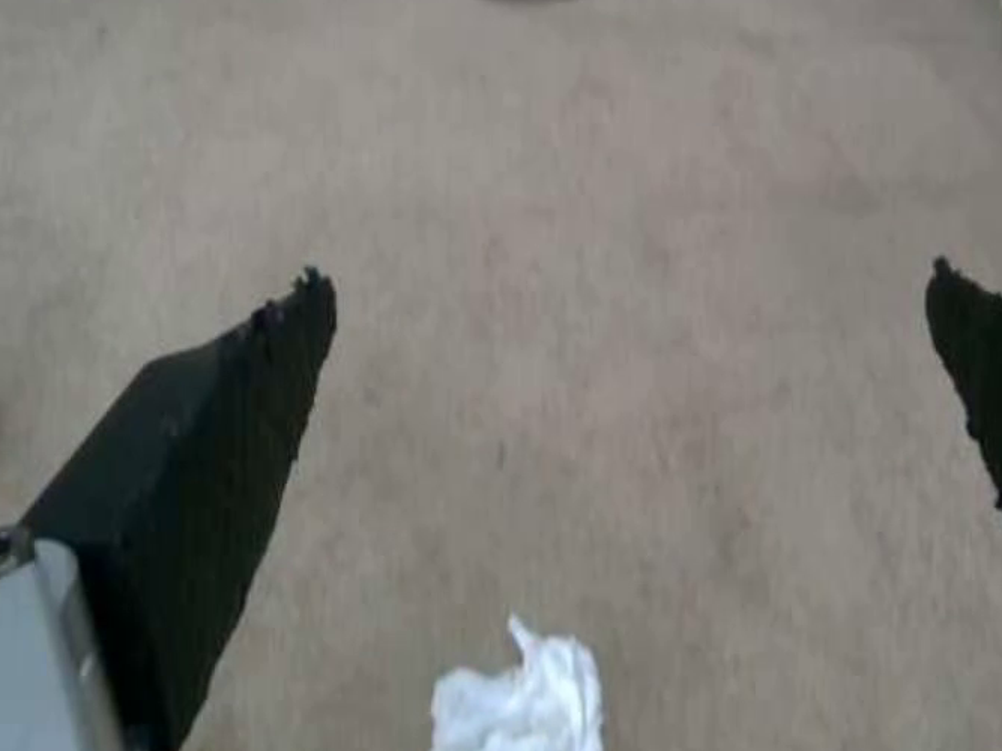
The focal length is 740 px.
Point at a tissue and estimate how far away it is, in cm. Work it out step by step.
Position in the image: (520, 712)
Endpoints: (431, 696), (601, 696)
Apparent size = 601 - 431 = 170 px
True size ≈ 10.8 cm
Depth = focal length · true size / apparent size = 740 · 10.8 / 170 = 47.0 cm
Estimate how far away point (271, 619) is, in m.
0.50
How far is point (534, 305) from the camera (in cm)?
73.4
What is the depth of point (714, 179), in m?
0.90
